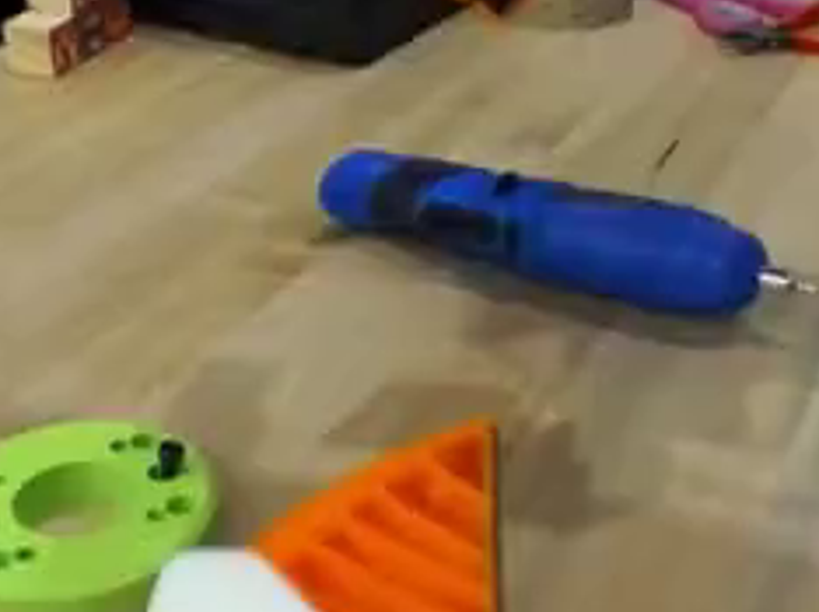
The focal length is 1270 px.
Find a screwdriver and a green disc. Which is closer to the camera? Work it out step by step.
Screwdriver: at (663, 257), depth ~ 52.4 cm
Green disc: at (64, 515), depth ~ 42.5 cm
Comparison: 42.5 < 52.4
Closer to the camera: green disc
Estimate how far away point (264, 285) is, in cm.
55.9
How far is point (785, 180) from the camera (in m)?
0.670
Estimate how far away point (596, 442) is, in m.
0.473
